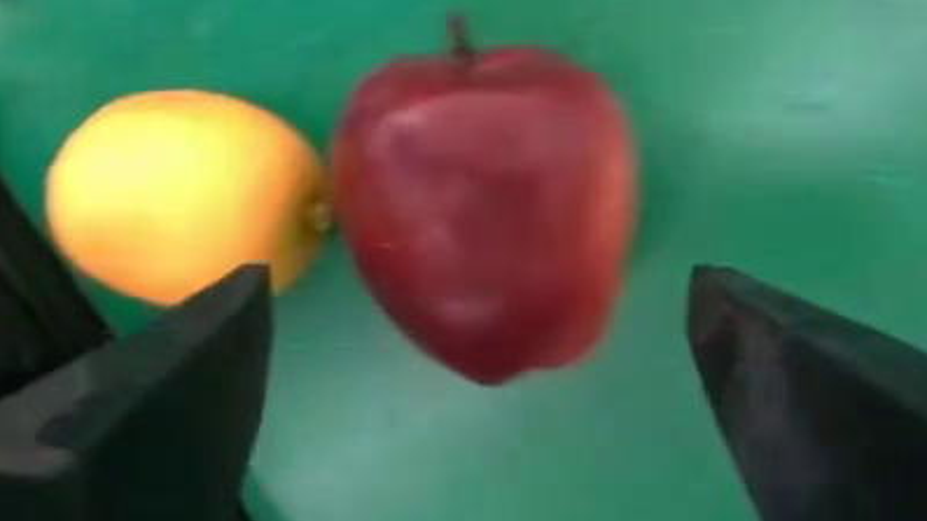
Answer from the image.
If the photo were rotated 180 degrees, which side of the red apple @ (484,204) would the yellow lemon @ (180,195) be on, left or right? Right
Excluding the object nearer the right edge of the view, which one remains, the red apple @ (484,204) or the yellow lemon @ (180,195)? The yellow lemon
